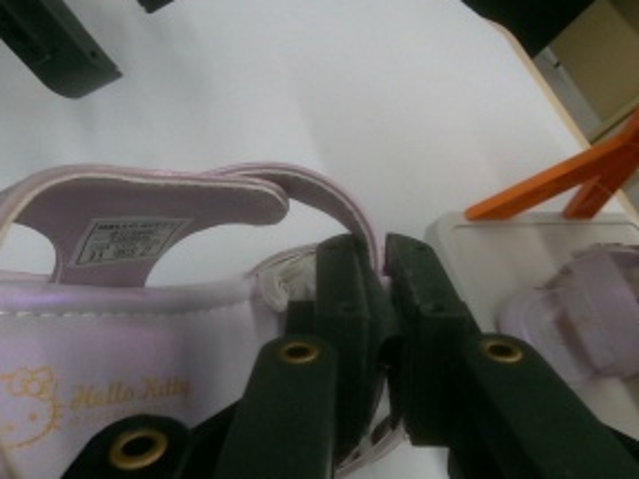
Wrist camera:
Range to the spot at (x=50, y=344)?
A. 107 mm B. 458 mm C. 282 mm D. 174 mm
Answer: A
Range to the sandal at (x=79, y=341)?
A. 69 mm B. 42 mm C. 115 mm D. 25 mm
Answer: C
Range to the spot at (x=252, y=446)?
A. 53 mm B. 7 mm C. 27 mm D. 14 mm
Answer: A
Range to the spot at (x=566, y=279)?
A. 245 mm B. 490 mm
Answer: A
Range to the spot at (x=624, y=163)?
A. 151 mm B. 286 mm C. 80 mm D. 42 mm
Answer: B
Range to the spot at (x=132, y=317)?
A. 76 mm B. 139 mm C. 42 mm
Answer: B
